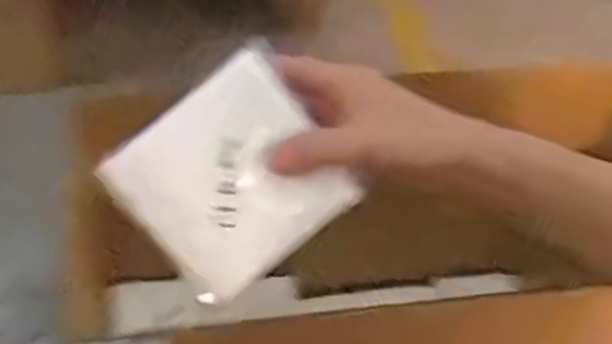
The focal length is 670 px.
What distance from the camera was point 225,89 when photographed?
1.338 feet

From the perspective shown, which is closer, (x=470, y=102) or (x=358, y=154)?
(x=358, y=154)

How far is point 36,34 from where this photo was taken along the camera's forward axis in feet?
4.812

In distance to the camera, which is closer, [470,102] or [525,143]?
[525,143]

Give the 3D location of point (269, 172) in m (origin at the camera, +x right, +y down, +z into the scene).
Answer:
(-0.024, 0.000, 0.416)

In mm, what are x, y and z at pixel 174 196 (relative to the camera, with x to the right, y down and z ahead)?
(-82, 15, 406)

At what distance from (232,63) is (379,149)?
0.342 ft

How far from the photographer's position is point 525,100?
0.780 metres

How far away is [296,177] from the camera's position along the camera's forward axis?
416mm

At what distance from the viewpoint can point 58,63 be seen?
1.520 meters

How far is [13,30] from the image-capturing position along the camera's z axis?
4.815 feet

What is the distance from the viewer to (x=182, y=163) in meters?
0.406

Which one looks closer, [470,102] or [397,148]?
[397,148]

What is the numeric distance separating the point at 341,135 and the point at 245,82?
0.068 metres

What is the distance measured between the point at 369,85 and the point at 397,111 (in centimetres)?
2.7

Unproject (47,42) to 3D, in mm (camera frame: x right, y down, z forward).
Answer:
(-586, -293, 1486)

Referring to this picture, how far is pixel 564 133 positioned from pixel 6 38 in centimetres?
121.1

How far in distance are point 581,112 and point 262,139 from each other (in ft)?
1.652

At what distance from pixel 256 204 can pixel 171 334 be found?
0.123 metres

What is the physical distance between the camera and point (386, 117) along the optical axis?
1.404 feet

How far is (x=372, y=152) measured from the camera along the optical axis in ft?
1.373
